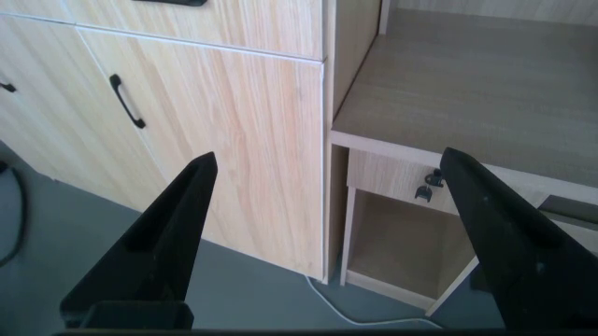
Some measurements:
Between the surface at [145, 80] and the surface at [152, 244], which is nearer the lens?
the surface at [152, 244]
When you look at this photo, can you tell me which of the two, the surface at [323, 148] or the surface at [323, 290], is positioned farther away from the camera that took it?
the surface at [323, 290]
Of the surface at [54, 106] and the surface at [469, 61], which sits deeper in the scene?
the surface at [54, 106]
